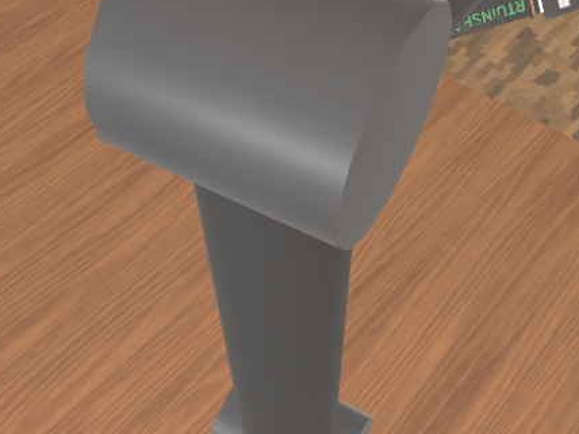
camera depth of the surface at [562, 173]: 89.0 cm.
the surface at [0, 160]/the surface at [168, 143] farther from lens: The surface at [0, 160].
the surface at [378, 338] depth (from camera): 73.8 cm.
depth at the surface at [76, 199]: 82.3 cm.
